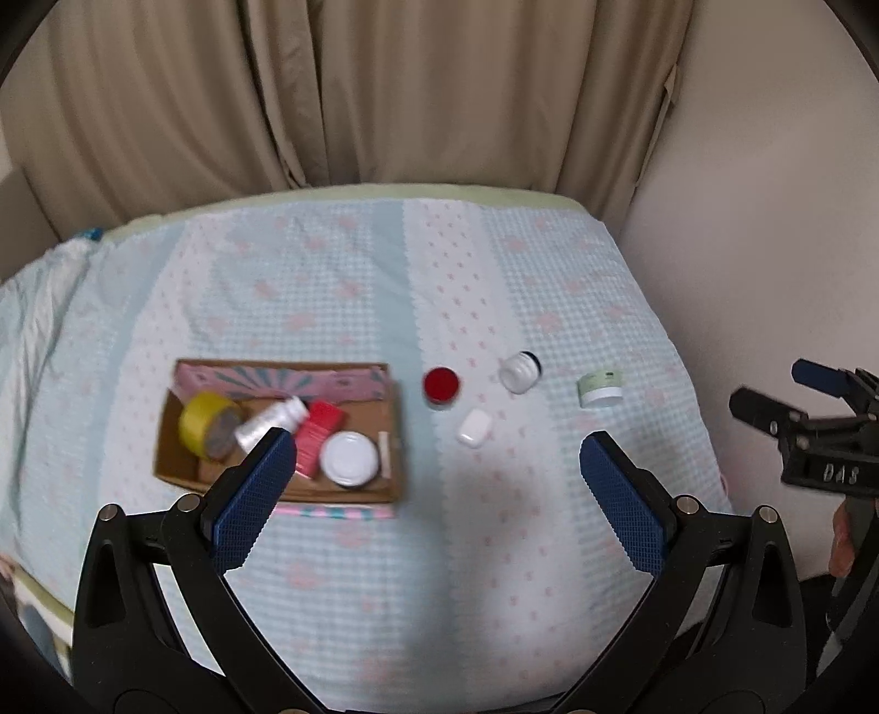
**Question:** Which way, left or right, would the gold tape roll travel in the picture if someone kicked it straight away from the white-lidded jar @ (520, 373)?
**Answer:** left

**Question:** Hit the small cardboard box @ (178, 467) from its left side, as seen in the image: would it move toward the picture's middle?
**Answer:** yes

**Question:** For the gold tape roll to come late in a sideways sweep across the picture, which side should the sweep start on, right or left?
**Answer:** right

